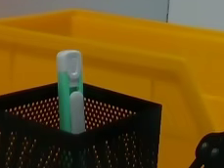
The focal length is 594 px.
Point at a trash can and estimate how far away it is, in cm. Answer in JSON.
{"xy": [138, 55], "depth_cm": 42.7}
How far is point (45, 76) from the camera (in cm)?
46.4
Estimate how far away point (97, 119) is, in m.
0.364
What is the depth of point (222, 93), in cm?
54.7
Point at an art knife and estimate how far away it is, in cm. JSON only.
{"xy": [70, 99], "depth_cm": 35.4}
